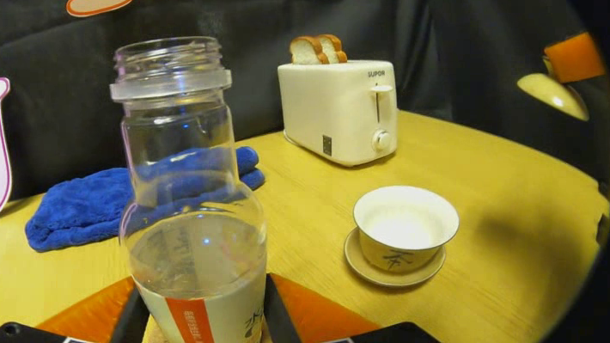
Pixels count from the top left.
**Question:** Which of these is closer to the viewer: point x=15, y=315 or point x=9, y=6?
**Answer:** point x=15, y=315

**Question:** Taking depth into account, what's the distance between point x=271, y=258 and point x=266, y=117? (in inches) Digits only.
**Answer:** 16.2

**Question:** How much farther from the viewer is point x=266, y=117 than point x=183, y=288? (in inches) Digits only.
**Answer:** 19.6

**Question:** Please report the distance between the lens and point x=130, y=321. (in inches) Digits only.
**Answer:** 3.0

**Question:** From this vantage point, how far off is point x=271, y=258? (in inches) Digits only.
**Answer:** 9.2

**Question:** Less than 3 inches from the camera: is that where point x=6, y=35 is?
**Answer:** Nope.

